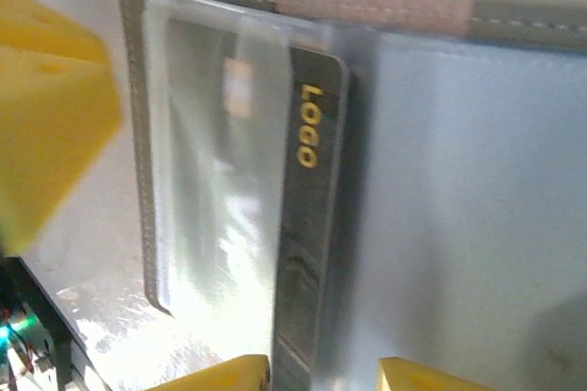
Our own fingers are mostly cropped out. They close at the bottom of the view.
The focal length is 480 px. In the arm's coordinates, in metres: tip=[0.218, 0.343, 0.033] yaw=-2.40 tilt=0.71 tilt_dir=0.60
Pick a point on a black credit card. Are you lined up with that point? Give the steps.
Black credit card: at (313, 231)
Spot straight below the gripper: (380, 332)
Offset right in the picture: about -0.014 m
Offset up in the picture: about 0.023 m
Picture right, in the arm's axes = (cos(yaw), sin(yaw)) = (cos(-2.40), sin(-2.40)) = (-0.737, -0.675)
Picture up, in the arm's axes = (-sin(yaw), cos(yaw)) = (0.675, -0.737)
Move = offset right * picture right + offset up * picture up = -0.014 * (-0.737, -0.675) + 0.023 * (0.675, -0.737) = (0.026, -0.008) m
Goal = tip + move = (0.218, 0.343) + (0.026, -0.008) = (0.244, 0.335) m
Length of the move = sqrt(0.026^2 + (-0.008)^2) = 0.027 m
Lined up (within 0.02 m)? 0.027 >= 0.02, so no
